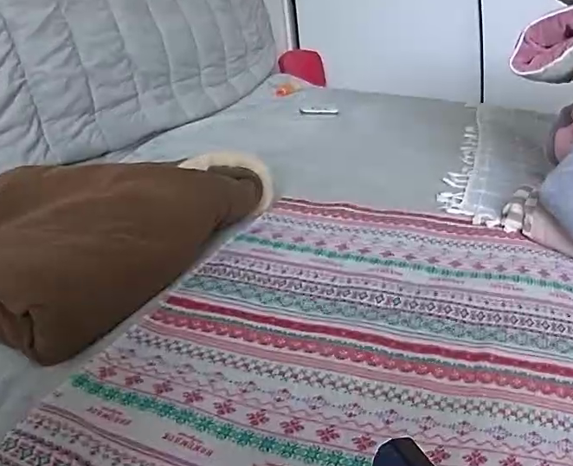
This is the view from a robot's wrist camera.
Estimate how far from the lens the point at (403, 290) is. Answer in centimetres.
56.9 cm
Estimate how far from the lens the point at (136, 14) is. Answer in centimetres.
106.4 cm
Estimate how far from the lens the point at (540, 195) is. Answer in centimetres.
62.3 cm
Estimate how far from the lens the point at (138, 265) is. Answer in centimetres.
52.4 cm
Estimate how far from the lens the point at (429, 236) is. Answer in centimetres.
70.6 cm
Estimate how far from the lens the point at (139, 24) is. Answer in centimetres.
107.7 cm
